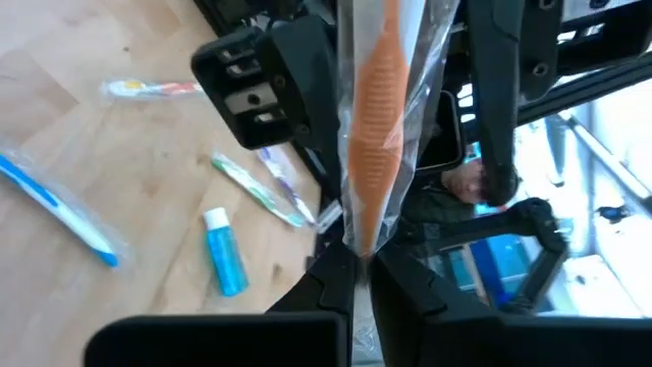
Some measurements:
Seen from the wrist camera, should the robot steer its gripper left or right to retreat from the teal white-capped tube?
Right.

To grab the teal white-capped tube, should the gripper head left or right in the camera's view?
Left.

